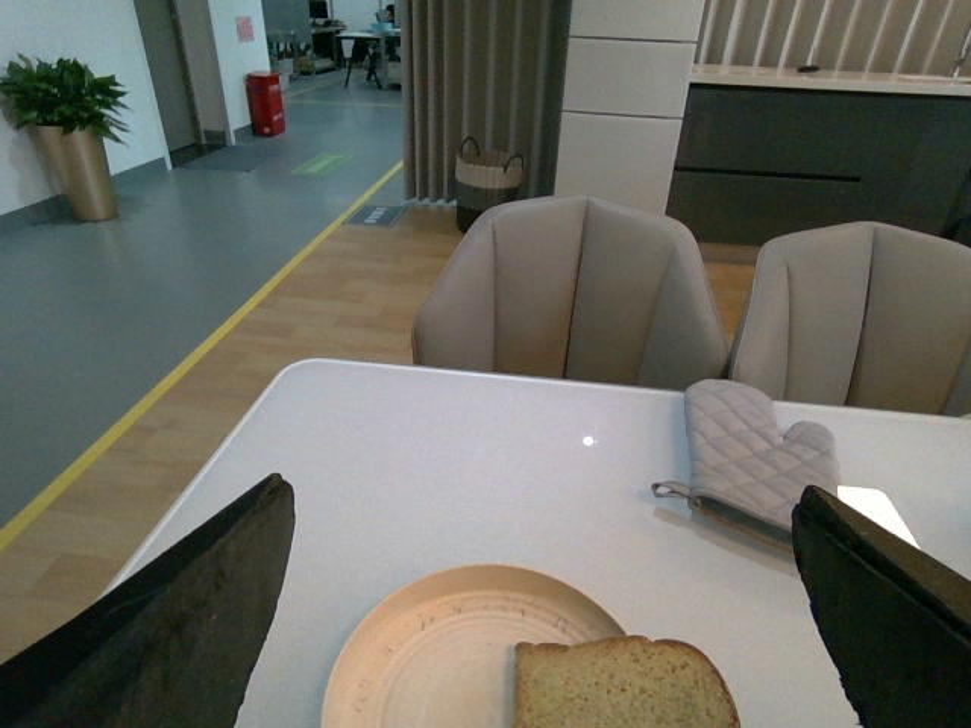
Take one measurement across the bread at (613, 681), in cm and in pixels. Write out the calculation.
Actual size ≈ 13.6 cm
Edges: (516, 681), (722, 681)
Size in pixels = 722 − 516 = 206 px
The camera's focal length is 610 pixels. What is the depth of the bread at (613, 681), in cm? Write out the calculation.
Distance from the camera = focal length × actual size / size in pixels = 610 × 13.6 / 206 = 40.3 cm
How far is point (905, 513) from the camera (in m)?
0.603
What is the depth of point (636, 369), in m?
0.990
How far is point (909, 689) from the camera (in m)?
0.076
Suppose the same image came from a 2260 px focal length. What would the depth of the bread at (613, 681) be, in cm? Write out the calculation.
Distance from the camera = focal length × actual size / size in pixels = 2260 × 13.6 / 206 = 149.2 cm
